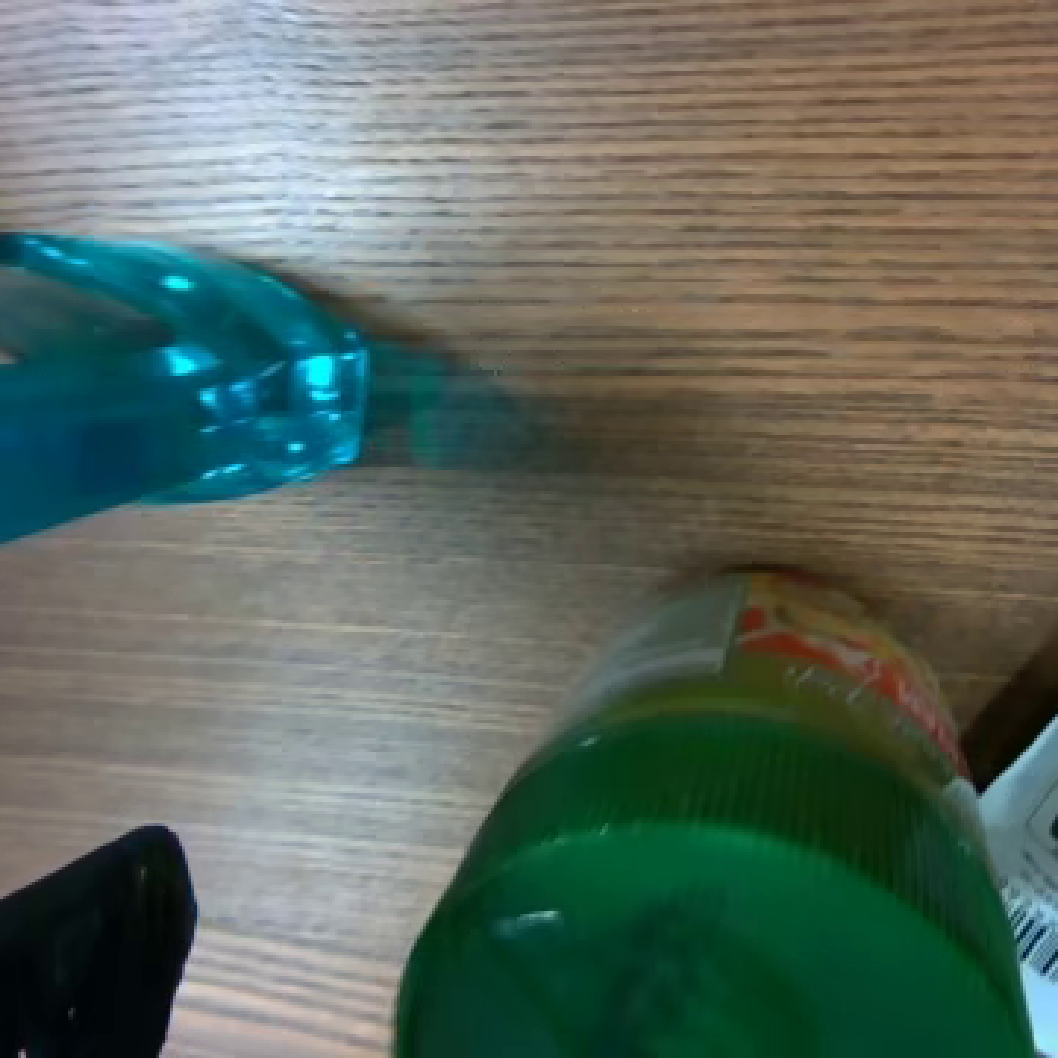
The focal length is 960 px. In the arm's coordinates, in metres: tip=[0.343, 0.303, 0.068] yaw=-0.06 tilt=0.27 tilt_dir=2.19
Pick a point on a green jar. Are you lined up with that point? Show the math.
Green jar: at (721, 897)
Going straight down, the gripper lands at: (647, 875)
Error right in the picture ≈ 0.008 m
Error up in the picture ≈ 0.002 m
Picture right, in the arm's axes = (cos(yaw), sin(yaw)) = (cos(-0.06), sin(-0.06)) = (0.998, -0.060)
Picture up, in the arm's axes = (-sin(yaw), cos(yaw)) = (0.060, 0.998)
Move = error right × picture right + error up × picture up = 0.008 × (0.998, -0.060) + 0.002 × (0.060, 0.998) = (0.008, 0.002) m
Target = tip + move = (0.343, 0.303) + (0.008, 0.002) = (0.351, 0.305) m
Length of the move = √(0.008² + 0.002²) = 0.008 m
Lined up (within 0.02 m)? 0.008 < 0.02, so yes
